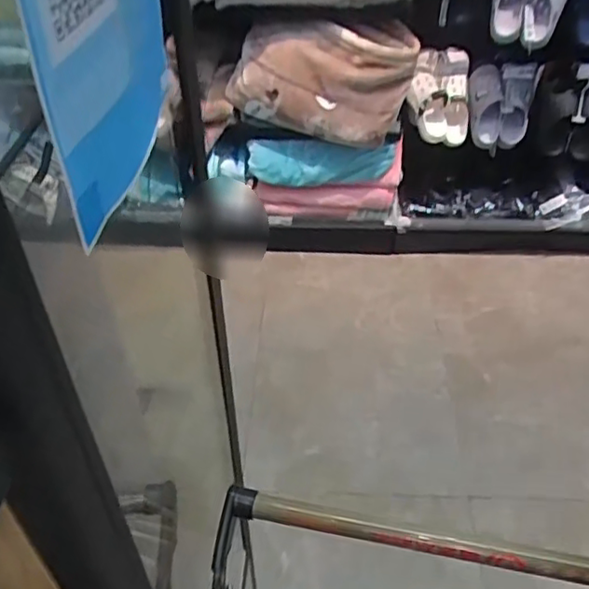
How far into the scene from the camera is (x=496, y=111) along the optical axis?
6.133 ft

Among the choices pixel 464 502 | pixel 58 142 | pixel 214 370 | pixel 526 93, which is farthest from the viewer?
pixel 526 93

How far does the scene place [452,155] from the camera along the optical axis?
201.1cm

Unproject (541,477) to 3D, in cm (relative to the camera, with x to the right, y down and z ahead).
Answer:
(63.2, 47.0, 156.5)

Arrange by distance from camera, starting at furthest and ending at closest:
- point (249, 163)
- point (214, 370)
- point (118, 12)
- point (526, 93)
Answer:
point (249, 163) > point (526, 93) > point (214, 370) > point (118, 12)

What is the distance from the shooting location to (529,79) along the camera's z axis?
174.2 centimetres

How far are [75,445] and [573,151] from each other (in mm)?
1886

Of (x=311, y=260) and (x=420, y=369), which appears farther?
(x=311, y=260)

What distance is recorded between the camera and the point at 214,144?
2.063 meters

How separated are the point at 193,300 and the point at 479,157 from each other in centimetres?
152.1

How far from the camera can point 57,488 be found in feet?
1.086

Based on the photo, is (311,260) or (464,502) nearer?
(464,502)

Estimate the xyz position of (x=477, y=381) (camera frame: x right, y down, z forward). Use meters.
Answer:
(0.537, 0.255, 1.790)

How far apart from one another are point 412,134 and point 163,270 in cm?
140.2

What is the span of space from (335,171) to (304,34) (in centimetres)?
42.0

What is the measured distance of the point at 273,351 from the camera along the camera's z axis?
1.965 metres

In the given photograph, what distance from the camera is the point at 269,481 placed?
1.654 metres

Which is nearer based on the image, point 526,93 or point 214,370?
point 214,370

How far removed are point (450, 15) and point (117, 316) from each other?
142.6 cm

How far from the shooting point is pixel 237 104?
1.936 metres

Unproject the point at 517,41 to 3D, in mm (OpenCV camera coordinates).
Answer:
(609, -690, 1669)

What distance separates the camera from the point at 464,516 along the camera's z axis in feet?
5.047

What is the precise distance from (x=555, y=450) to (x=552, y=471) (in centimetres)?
6.6
